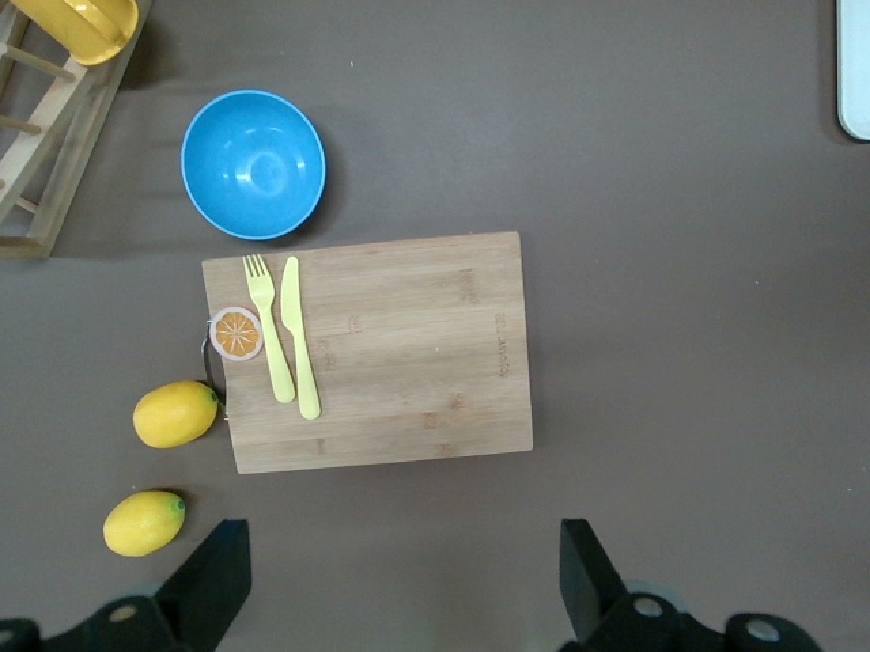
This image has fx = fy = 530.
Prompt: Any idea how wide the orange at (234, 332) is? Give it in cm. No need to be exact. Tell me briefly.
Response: About 6cm.

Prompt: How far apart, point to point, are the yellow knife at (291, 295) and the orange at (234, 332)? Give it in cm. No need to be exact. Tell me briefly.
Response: That's roughly 7cm.

